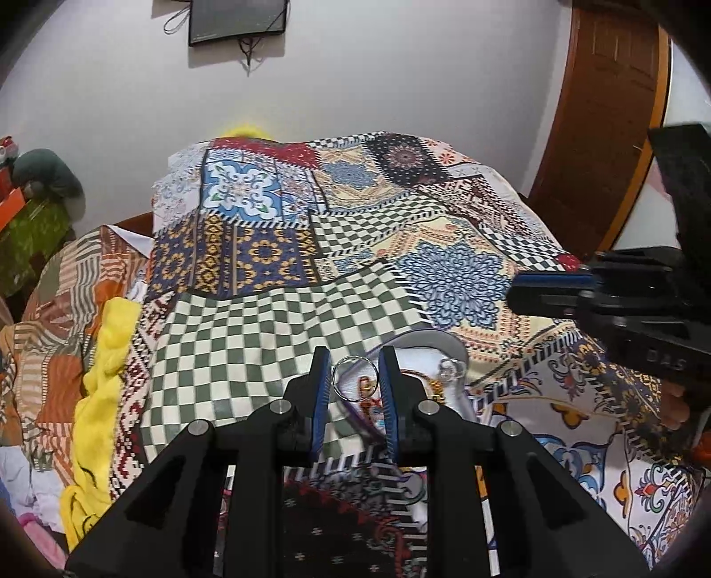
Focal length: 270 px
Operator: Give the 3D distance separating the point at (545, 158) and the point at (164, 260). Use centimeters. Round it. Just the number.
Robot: 232
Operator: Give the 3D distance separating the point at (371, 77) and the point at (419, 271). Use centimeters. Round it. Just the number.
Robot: 121
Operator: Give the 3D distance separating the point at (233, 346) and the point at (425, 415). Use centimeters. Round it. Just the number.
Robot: 18
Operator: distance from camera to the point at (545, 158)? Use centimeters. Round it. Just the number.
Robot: 156
